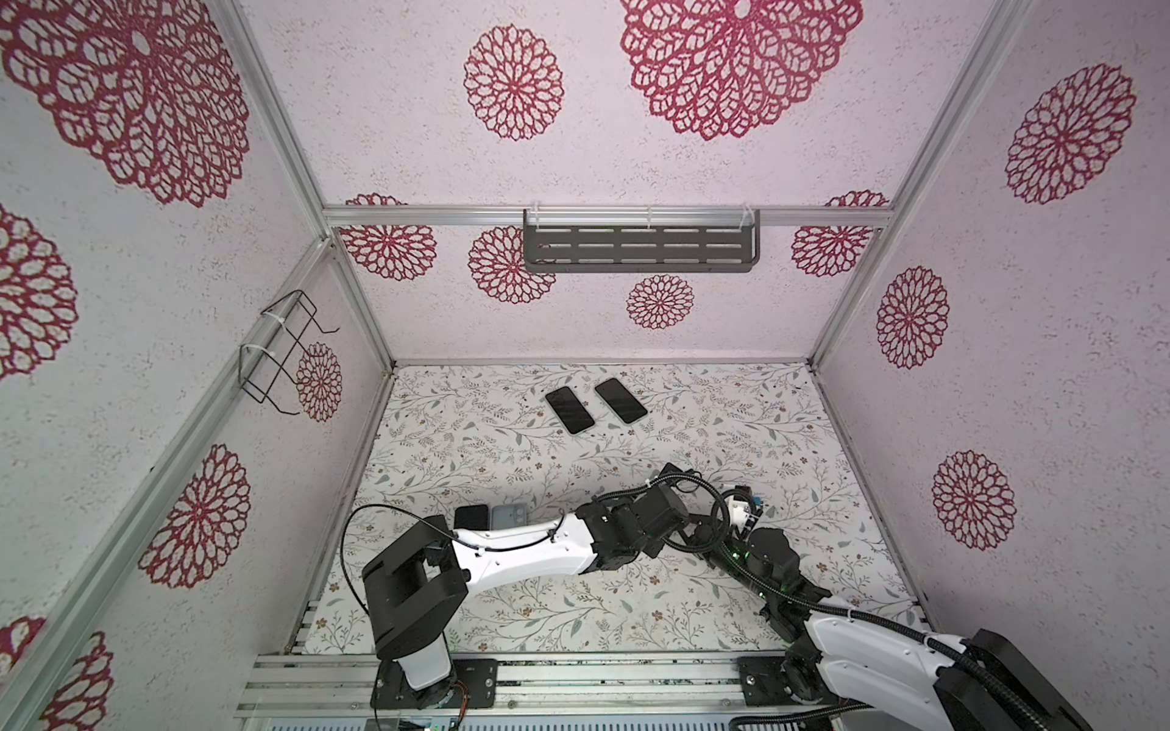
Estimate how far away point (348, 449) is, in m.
1.082
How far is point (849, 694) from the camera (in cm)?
61.2
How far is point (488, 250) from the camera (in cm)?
102.1
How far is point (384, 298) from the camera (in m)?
1.112
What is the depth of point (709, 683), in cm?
77.4
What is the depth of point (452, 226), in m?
0.978
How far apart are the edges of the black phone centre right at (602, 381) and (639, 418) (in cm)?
14.4
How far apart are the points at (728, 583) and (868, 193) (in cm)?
83.9
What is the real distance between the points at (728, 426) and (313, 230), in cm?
101.5
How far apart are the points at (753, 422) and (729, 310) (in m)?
0.293
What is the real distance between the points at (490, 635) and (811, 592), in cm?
53.9
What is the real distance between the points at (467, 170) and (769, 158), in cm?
58.4
